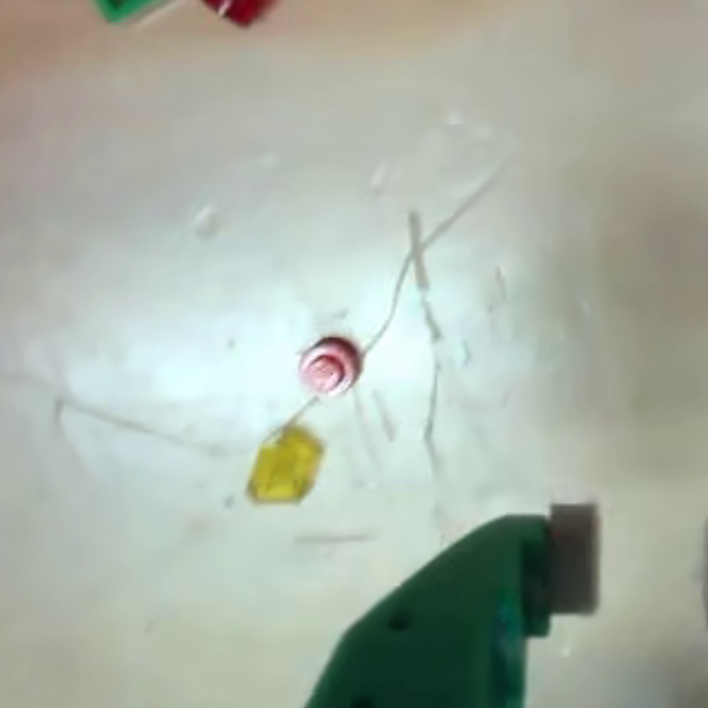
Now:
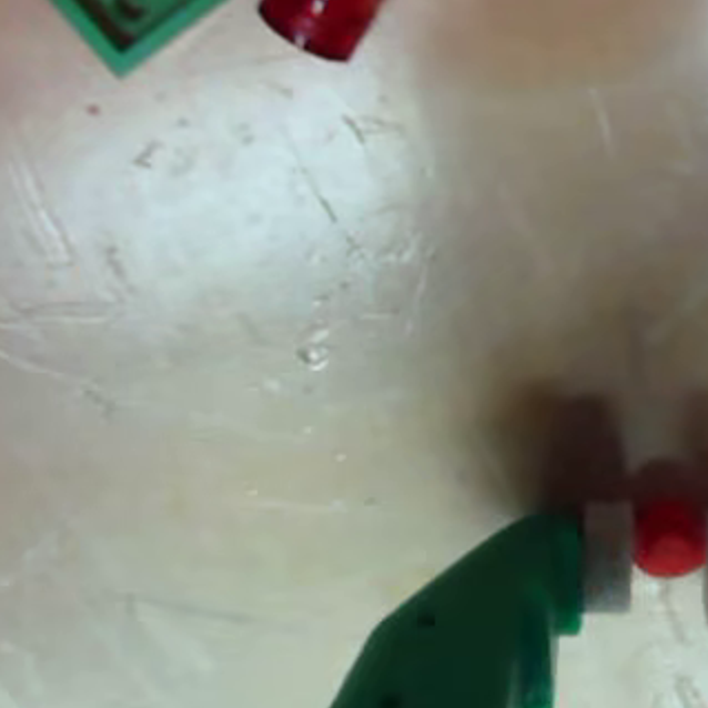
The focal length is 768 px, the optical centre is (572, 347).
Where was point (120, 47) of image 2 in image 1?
moved
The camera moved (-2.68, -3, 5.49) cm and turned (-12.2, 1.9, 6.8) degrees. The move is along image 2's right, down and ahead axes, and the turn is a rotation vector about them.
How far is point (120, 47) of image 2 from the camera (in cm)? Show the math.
Same point in image 1: it moved, so can't triangulate
Depth by eye: about 4.5 cm
